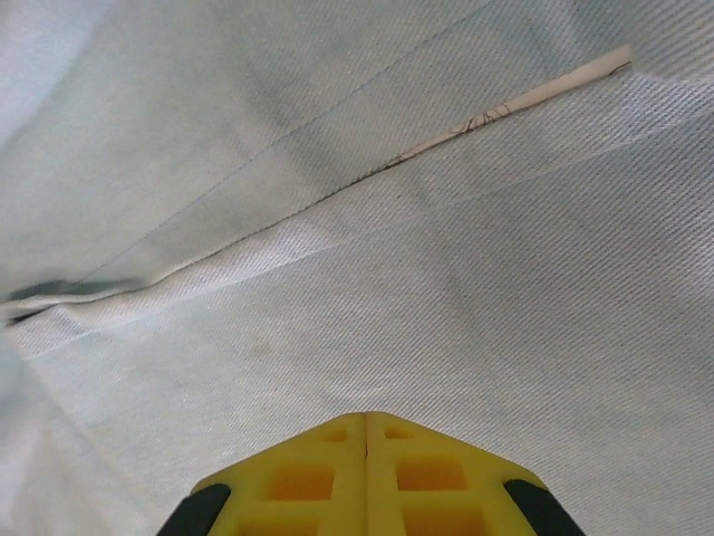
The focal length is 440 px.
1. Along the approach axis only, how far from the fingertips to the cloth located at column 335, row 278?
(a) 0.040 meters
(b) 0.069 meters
(b) 0.069 meters
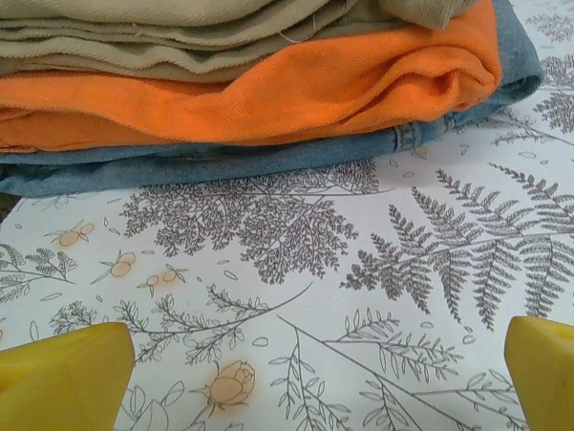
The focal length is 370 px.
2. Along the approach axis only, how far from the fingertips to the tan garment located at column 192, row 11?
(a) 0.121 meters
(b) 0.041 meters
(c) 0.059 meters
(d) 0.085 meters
(a) 0.121 meters
